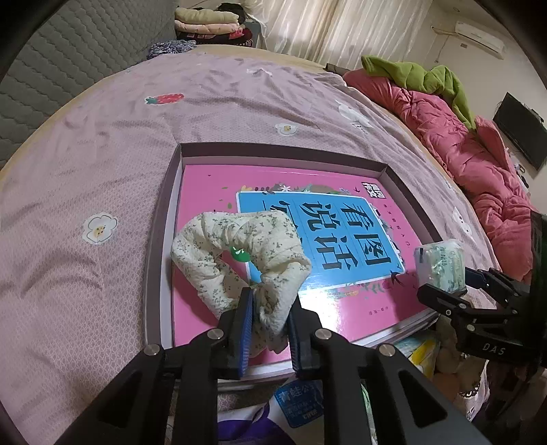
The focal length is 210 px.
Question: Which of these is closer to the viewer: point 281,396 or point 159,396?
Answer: point 159,396

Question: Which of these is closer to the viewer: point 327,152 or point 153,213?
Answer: point 153,213

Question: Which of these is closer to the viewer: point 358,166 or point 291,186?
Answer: point 291,186

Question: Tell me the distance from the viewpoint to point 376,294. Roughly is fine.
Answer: about 0.17 m

